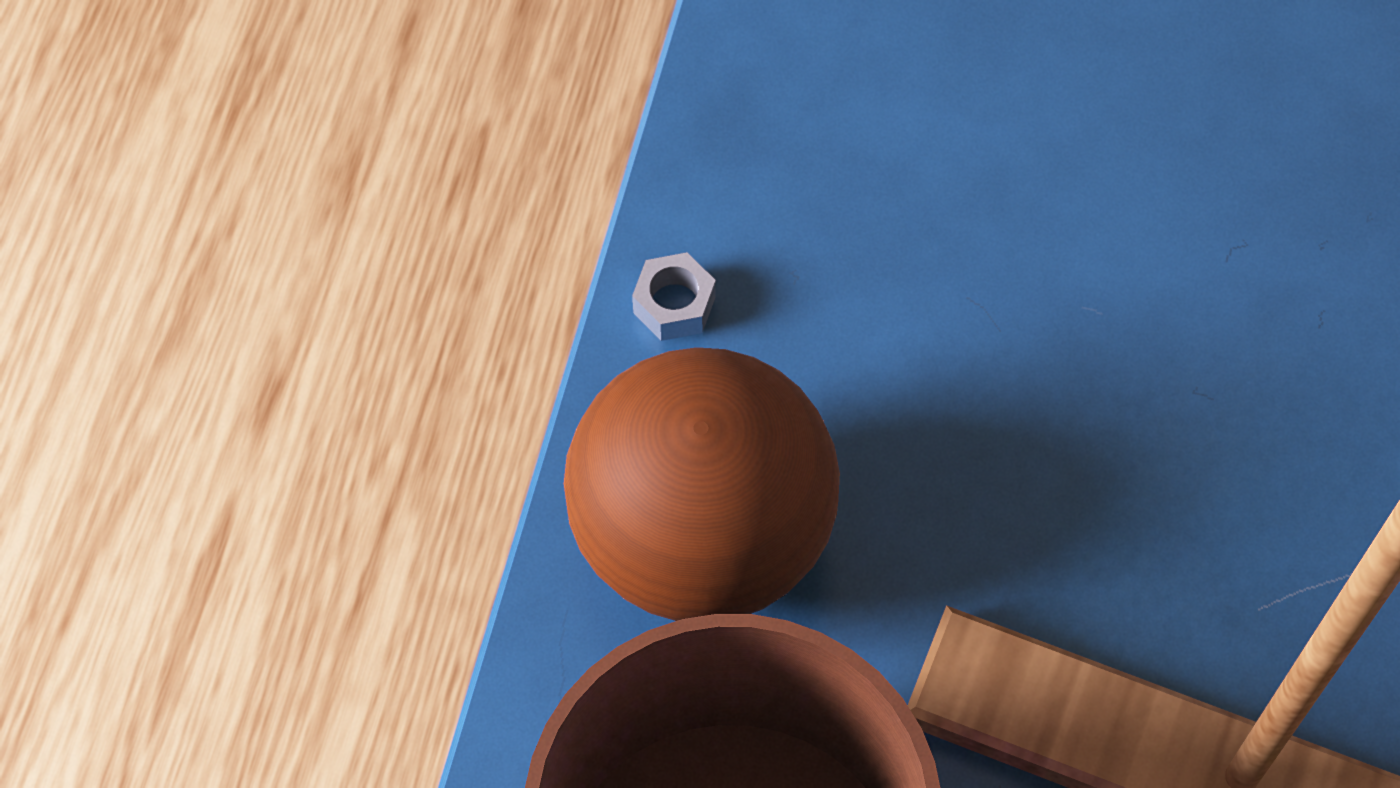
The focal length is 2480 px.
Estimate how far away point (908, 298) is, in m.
0.66
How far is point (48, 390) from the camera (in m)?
1.54
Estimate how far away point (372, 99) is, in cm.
163.3
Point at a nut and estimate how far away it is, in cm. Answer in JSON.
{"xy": [670, 275], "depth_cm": 65.6}
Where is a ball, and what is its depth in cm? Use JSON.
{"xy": [701, 484], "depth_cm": 56.7}
